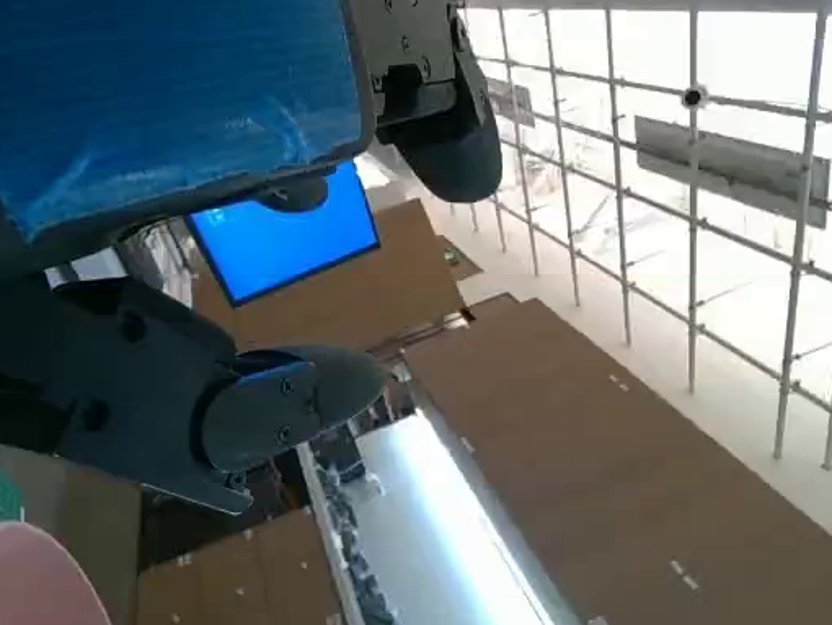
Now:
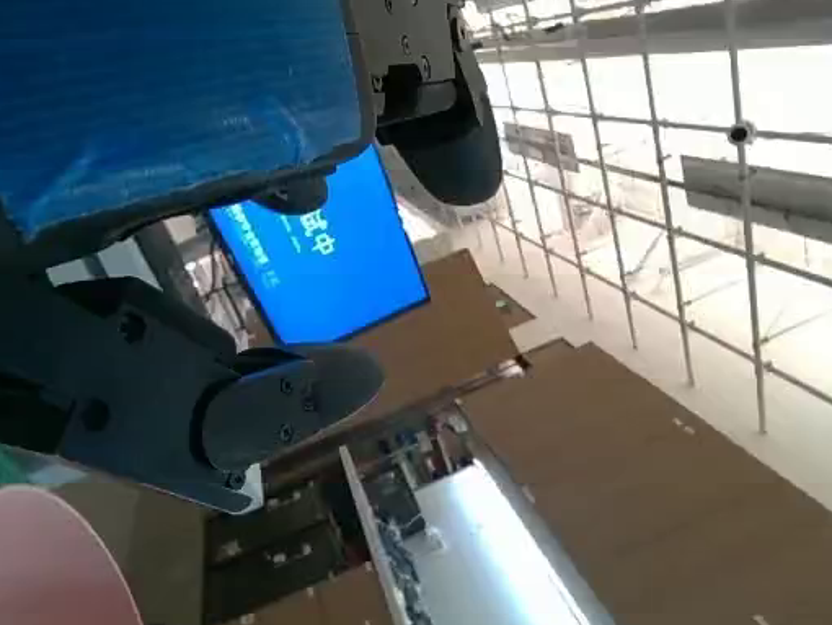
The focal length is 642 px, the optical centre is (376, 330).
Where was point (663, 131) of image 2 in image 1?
[619, 90]
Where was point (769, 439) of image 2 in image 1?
[695, 398]
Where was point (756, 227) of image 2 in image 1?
[701, 192]
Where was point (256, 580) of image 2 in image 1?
[194, 521]
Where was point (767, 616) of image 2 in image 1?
[681, 561]
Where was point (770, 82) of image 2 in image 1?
[727, 45]
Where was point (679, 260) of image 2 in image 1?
[625, 221]
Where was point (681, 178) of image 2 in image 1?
[633, 139]
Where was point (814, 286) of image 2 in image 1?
[750, 252]
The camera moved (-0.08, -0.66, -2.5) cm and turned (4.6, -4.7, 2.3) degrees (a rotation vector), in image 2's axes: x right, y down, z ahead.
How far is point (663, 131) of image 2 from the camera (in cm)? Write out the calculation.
In image 1: (619, 90)
Lens distortion: small
With the camera's turn undone = (619, 90) rotated by (-4.6, 4.7, -2.3) degrees = (665, 130)
Shift in x = 665 - 663 = 2 px, too small to triangulate
Estimated depth ≈ 330.2 cm
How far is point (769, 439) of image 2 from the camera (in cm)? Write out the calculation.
In image 1: (695, 398)
Lens distortion: small
With the camera's turn undone = (695, 398) rotated by (-4.6, 4.7, -2.3) degrees = (772, 440)
Shift in x = 772 - 769 = 3 px, too small to triangulate
Estimated depth ≈ 317.4 cm
